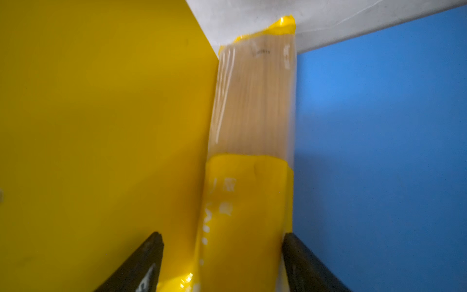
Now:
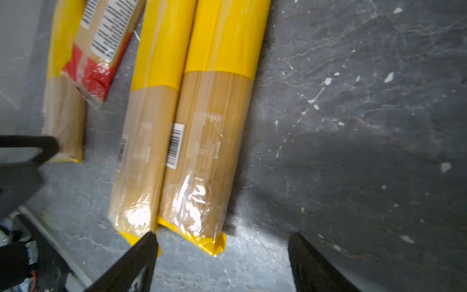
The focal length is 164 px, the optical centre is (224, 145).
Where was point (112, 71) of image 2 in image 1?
out of view
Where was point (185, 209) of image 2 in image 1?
out of view
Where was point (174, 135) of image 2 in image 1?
out of view
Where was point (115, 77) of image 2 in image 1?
out of view
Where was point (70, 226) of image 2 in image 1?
out of view
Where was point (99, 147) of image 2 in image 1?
out of view
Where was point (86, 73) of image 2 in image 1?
out of view
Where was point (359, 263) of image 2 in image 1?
out of view
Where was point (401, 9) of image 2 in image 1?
out of view
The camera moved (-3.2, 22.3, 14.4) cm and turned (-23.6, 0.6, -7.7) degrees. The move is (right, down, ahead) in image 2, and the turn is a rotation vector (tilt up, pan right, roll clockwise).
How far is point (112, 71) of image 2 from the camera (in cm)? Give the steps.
In image 1: out of view, so can't triangulate
Estimated depth ~ 23.7 cm
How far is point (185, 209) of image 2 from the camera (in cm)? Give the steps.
In image 1: out of view, so can't triangulate
Estimated depth ~ 14.1 cm
